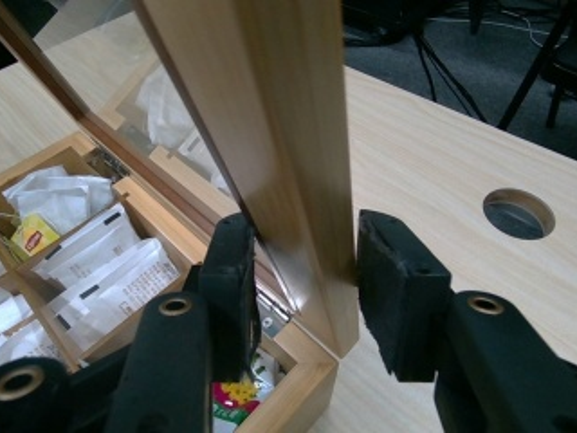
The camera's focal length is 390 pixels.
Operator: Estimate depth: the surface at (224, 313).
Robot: Roughly 7.4 cm
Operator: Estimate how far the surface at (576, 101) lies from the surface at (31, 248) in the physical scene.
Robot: Roughly 171.7 cm
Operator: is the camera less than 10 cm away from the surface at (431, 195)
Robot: No
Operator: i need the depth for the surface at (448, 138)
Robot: Roughly 36.2 cm
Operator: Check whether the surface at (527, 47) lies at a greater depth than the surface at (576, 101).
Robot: Yes
